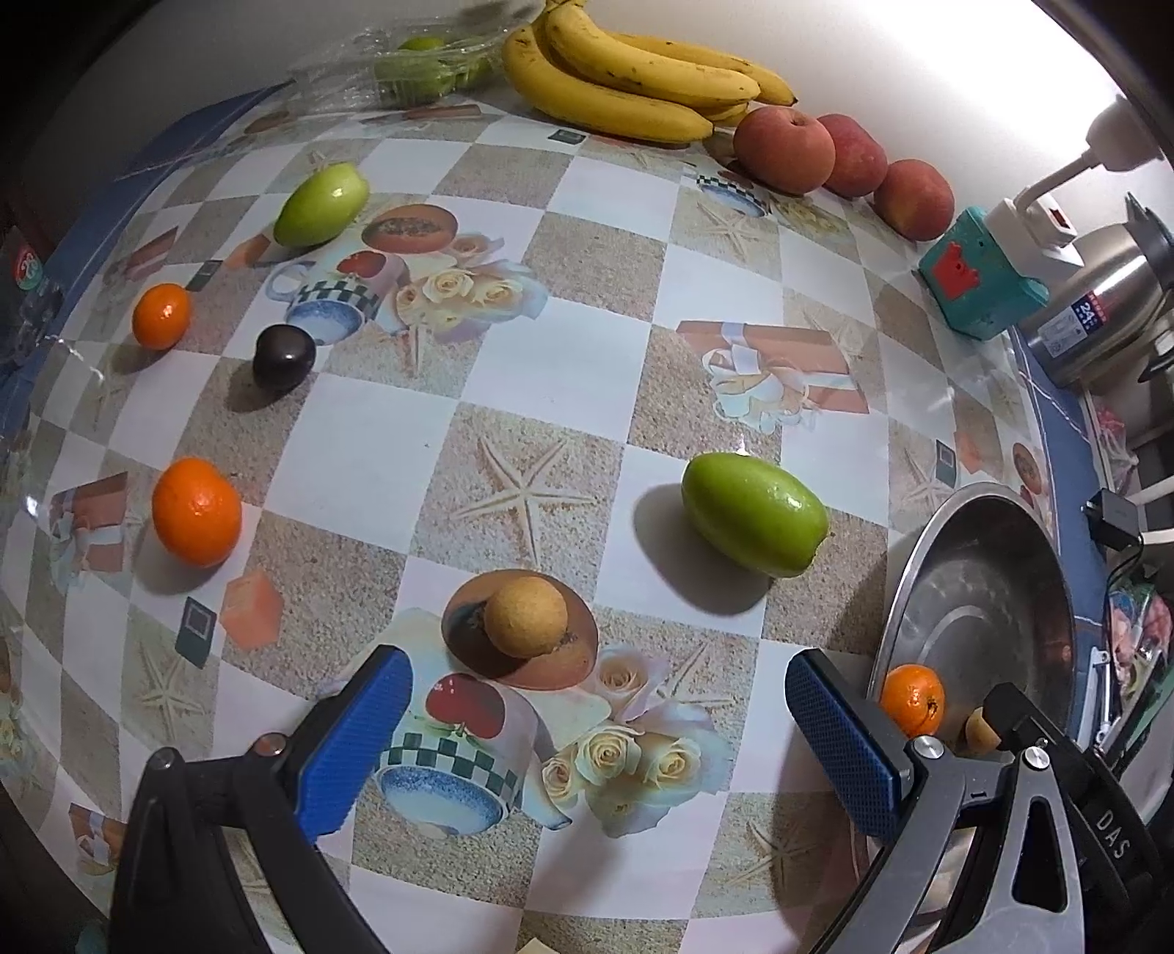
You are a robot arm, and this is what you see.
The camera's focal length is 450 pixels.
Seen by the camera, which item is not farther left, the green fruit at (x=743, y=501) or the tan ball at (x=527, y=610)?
The green fruit.

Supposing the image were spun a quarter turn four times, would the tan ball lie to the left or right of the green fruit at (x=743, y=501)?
Left.

